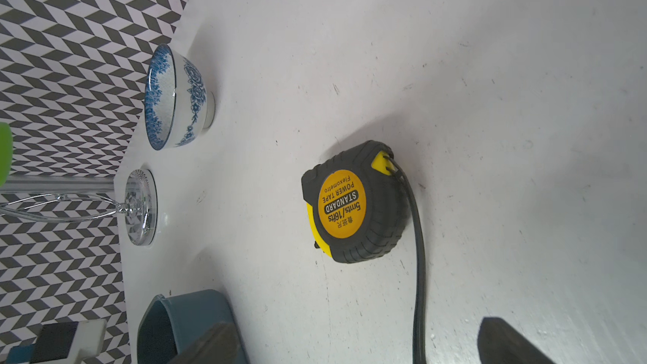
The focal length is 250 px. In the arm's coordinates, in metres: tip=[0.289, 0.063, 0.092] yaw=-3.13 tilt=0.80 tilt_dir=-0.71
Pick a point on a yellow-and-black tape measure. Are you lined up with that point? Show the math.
Yellow-and-black tape measure: at (351, 202)
Spot straight below the gripper: (426, 276)
Error right in the image ≈ -0.035 m
Error up in the image ≈ 0.042 m
Image right, in the arm's axes = (cos(yaw), sin(yaw)) = (cos(-3.13), sin(-3.13)) = (-1.000, -0.012)
Image up, in the arm's axes = (-sin(yaw), cos(yaw)) = (0.012, -1.000)
Move = error right × image right + error up × image up = -0.035 × (-1.000, -0.012) + 0.042 × (0.012, -1.000) = (0.036, -0.042) m
Goal = tip + move = (0.289, 0.063) + (0.036, -0.042) = (0.325, 0.021) m
Length of the move = √(0.036² + (-0.042)²) = 0.055 m
Lined up (within 0.02 m)? 0.055 ≥ 0.02, so no
